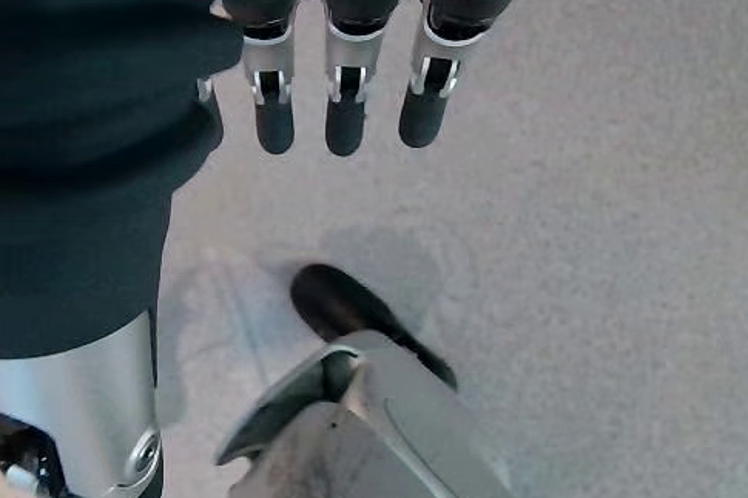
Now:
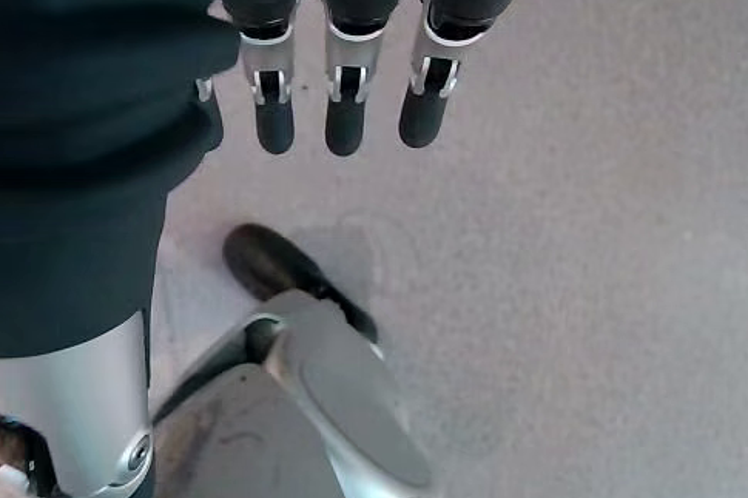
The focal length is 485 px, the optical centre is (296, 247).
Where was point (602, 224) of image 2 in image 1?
[708, 247]
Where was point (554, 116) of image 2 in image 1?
[643, 131]
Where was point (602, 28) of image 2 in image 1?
[691, 33]
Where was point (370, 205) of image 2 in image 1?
[442, 237]
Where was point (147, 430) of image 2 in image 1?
on the gripper
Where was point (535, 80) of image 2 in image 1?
[619, 94]
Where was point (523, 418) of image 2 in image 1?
[629, 467]
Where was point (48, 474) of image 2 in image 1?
on the gripper
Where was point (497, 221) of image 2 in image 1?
[585, 248]
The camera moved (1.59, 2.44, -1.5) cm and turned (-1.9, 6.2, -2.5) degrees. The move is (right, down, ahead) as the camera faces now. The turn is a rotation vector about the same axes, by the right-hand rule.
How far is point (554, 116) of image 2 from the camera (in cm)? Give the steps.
Match in image 1: (643, 131)
Lens distortion: small
Corrected for the turn = (643, 131) rotated by (1.9, -6.2, 2.5) degrees = (576, 136)
Shift in x = 576 - 554 = 22 px
Pixels from centre = 576 - 296 = 280 px
Depth = (focal length * move right - pixels from centre * move ahead) / shift = (485 * 1.59 - 280 * (-1.5)) / 22 = (771.15 - (-420)) / 22 = 1191.15 / 22 = 54.1 cm
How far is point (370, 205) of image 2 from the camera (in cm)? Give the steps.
Match in image 1: (442, 237)
Lens distortion: small
Corrected for the turn = (442, 237) rotated by (1.9, -6.2, 2.5) degrees = (387, 226)
Shift in y = 226 - 205 = 21 px
Pixels from centre = 226 - 247 = -21 px
Depth = (focal length * move down - pixels from centre * move ahead) / shift = (485 * 2.44 - (-21) * (-1.5)) / 21 = (1183.4 - 31.5) / 21 = 1151.9 / 21 = 54.9 cm
